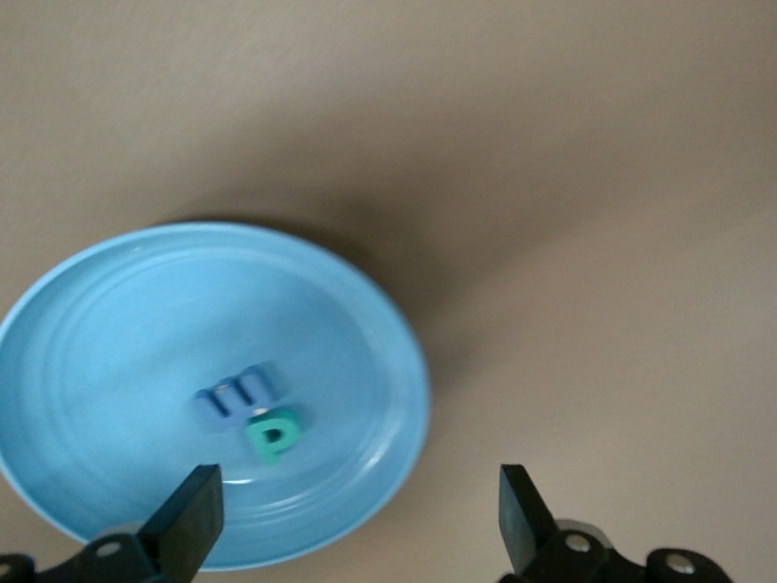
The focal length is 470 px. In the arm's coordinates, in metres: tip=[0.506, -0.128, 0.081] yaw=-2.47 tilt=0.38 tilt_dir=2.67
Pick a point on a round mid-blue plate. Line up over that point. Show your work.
Round mid-blue plate: pixel (123, 305)
Where the gripper would land: (344, 352)
Gap right in the picture ≈ -0.098 m
Gap up in the picture ≈ 0.036 m
Picture right, in the arm's axes = (cos(yaw), sin(yaw)) = (cos(-2.47), sin(-2.47)) = (-0.783, -0.622)
Picture up, in the arm's axes = (-sin(yaw), cos(yaw)) = (0.622, -0.783)
Move = gap right * picture right + gap up * picture up = -0.098 * (-0.783, -0.622) + 0.036 * (0.622, -0.783) = (0.099, 0.033) m
Target = tip + move = (0.506, -0.128) + (0.099, 0.033) = (0.605, -0.095) m
Distance to move = sqrt(0.099^2 + 0.033^2) = 0.104 m
Lined up to begin with (within 0.02 m)? 0.104 >= 0.02, so no
